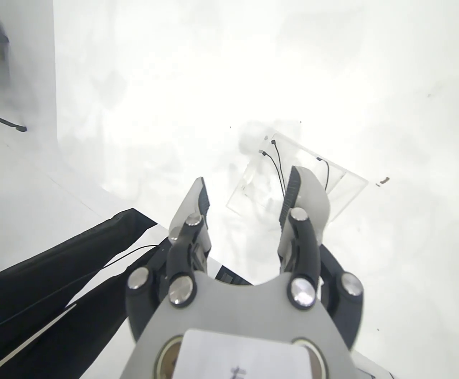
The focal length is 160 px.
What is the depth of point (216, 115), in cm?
19.0
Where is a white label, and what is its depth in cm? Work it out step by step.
Position in the image: (208, 354)
Edges: (179, 354), (308, 354)
Size in the image = 308 − 179 = 129 px
Actual size ≈ 3.8 cm
Distance = focal length × actual size ÷ size in the image = 160 × 3.8 ÷ 129 = 4.7 cm
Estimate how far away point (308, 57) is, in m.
0.15
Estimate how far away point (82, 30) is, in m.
0.22
